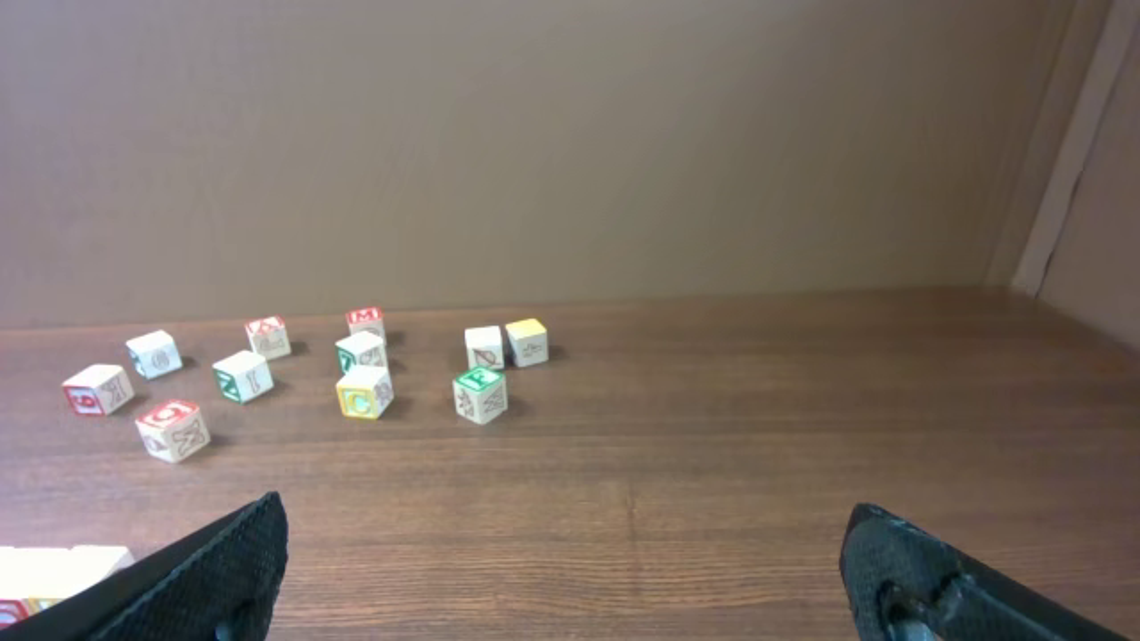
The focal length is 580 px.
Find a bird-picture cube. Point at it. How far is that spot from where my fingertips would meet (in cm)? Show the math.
Where the fingertips would meet: pixel (563, 531), depth ≈ 9.5 cm
Bird-picture cube: pixel (171, 426), depth ≈ 40.0 cm
Ahead = object depth - fingertip depth = 40.0 - 9.5 = 30.5 cm
Right of the fingertips ≈ -27.4 cm
Down from the fingertips ≈ 4.0 cm
Total distance = √(ahead² + right² + down²) = √(30.5² + (-27.4)² + 4.0²) = 41.2 cm
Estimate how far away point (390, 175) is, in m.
0.572
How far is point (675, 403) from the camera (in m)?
0.455
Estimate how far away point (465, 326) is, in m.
0.590
